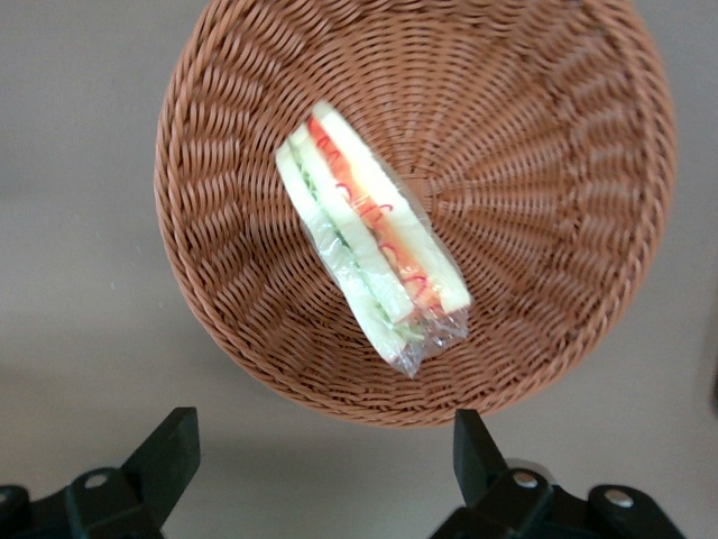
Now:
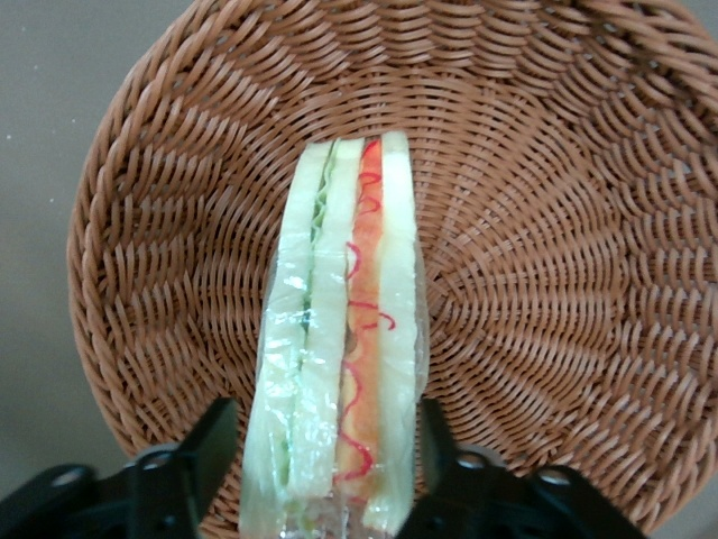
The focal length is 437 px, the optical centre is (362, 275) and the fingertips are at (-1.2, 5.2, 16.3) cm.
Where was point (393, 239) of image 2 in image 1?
[358, 163]
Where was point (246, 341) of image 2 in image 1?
[331, 300]
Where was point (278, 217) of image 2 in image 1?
[291, 208]
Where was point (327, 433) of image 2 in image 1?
[395, 284]
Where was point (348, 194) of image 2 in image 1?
[318, 160]
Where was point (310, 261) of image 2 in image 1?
[323, 211]
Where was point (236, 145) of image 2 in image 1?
[236, 187]
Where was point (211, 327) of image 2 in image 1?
[304, 308]
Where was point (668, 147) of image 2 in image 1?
out of view
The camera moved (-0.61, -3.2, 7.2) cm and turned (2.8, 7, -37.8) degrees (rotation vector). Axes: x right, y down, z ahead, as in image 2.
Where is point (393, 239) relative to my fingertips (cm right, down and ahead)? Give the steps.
Same point in image 1: (358, 163)
Lens distortion: small
Without the rotation = (358, 163) rotated by (-2.8, -7, 37.8) degrees = (371, 188)
Disparity in y = 188 - 239 = -51 px
Pixels from centre = 188 - 275 = -87 px
Depth = (focal length * move down - pixels from centre * move ahead) / disparity = (437 * (-3.2) - (-87) * 7.2) / (-51) = (-1398.4 - (-626.4)) / (-51) = -772 / (-51) = 15.1 cm
Right of the camera = (x - centre x) * depth / focal length = (393 - 362) * 15.1 / 437 = 1.1 cm
Down from the camera = (y - centre y) * depth / focal length = (239 - 275) * 15.1 / 437 = -1.2 cm
From the fingertips = (right, down, depth) - fingertips = (1.1, -1.2, 15.1) - (-1.2, 5.2, 16.3) = (2.3, -6.4, -1.2) cm
Would closing now pinch that exact spot? no
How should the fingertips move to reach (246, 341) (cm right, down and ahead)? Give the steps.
Same point in image 1: (331, 300)
Lens distortion: small
Without the rotation = (331, 300) rotated by (-2.8, -7, 37.8) degrees = (264, 279)
Disparity in y = 279 - 341 = -62 px
Pixels from centre = 279 - 275 = 4 px
Depth = (focal length * move down - pixels from centre * move ahead) / disparity = (437 * (-3.2) - 4 * 7.2) / (-62) = (-1398.4 - 28.8) / (-62) = -1427.2 / (-62) = 23.0 cm
Right of the camera = (x - centre x) * depth / focal length = (246 - 362) * 23.0 / 437 = -6.1 cm
Down from the camera = (y - centre y) * depth / focal length = (341 - 275) * 23.0 / 437 = 3.5 cm
From the fingertips = (right, down, depth) - fingertips = (-6.1, 3.5, 23.0) - (-1.2, 5.2, 16.3) = (-4.9, -1.7, 6.7) cm
Would closing now pinch that exact spot? no
